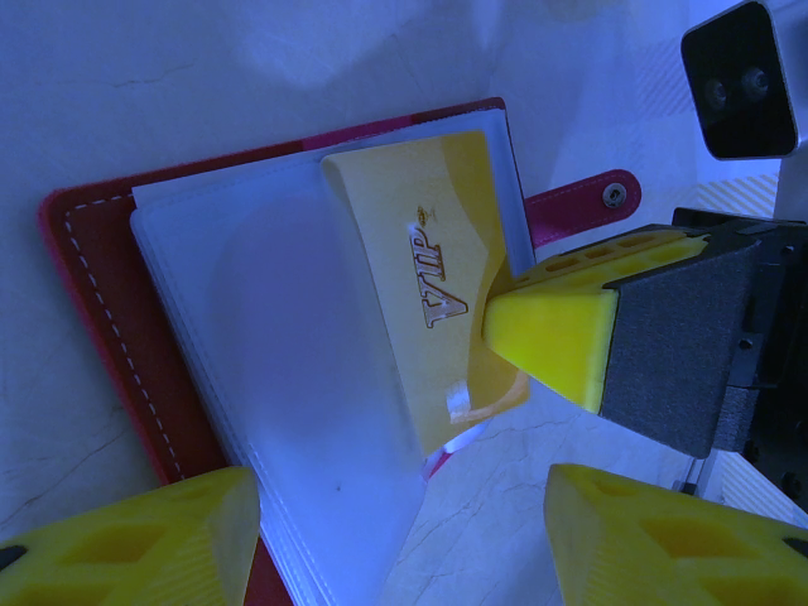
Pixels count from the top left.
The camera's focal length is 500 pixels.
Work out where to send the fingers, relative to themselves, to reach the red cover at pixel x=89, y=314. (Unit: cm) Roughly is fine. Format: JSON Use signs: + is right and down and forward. {"right_cm": -5, "down_cm": -4, "forward_cm": 0}
